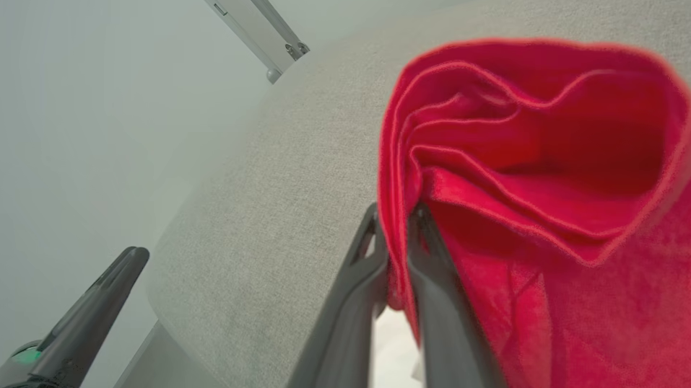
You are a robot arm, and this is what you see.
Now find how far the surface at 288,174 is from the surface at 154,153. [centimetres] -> 64.8 centimetres
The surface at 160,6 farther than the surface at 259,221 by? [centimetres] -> 50.0 centimetres
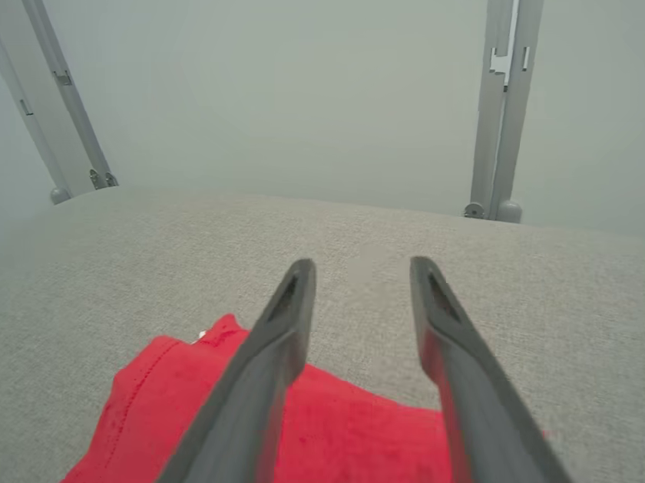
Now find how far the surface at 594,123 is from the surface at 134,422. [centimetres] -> 70.1 centimetres
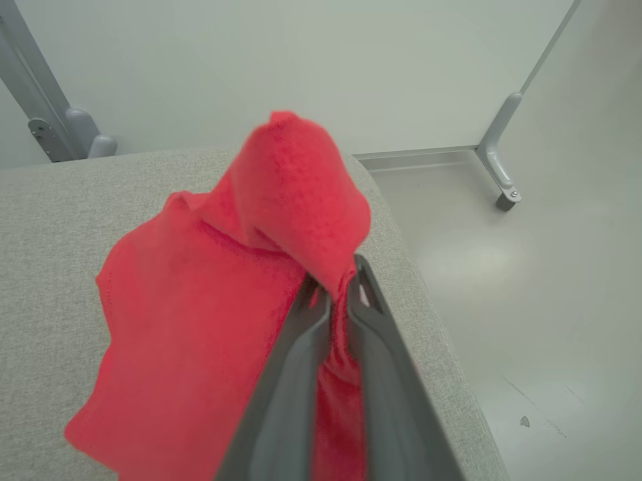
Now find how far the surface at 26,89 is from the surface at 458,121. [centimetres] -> 92.5 centimetres
